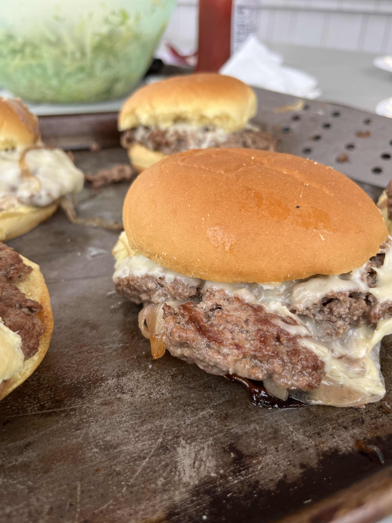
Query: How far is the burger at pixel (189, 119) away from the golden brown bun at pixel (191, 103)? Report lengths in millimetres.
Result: 14
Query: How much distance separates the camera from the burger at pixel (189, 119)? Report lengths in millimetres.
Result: 393
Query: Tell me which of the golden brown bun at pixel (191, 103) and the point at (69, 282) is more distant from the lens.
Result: golden brown bun at pixel (191, 103)
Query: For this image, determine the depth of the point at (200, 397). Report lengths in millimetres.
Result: 244
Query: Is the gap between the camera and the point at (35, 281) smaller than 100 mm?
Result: no
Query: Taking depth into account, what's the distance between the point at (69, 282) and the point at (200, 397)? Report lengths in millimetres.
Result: 104
